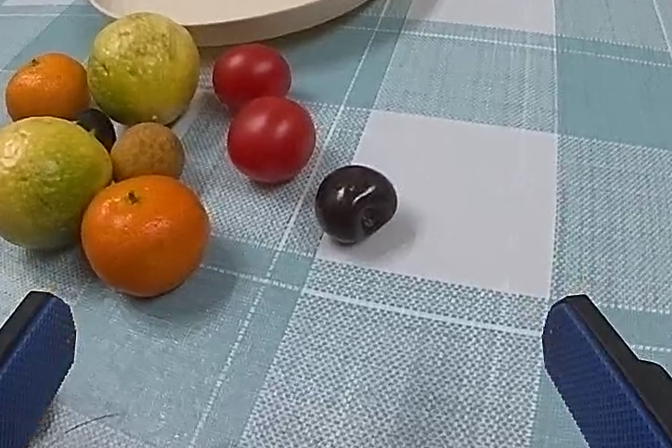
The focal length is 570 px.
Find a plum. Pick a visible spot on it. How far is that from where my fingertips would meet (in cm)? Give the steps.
Where the fingertips would meet: pixel (311, 297), depth ≈ 12.9 cm
Plum: pixel (357, 203), depth ≈ 18.2 cm
Ahead = object depth - fingertip depth = 18.2 - 12.9 = 5.3 cm
Right of the fingertips ≈ 1.5 cm
Down from the fingertips ≈ -1.6 cm
Total distance = sqrt(ahead^2 + right^2 + down^2) = sqrt(5.3^2 + 1.5^2 + (-1.6)^2) = 5.7 cm
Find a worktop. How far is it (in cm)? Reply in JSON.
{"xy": [607, 154], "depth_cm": 20.6}
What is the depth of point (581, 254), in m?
0.176
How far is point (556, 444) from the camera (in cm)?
13.1
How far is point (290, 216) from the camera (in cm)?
20.5
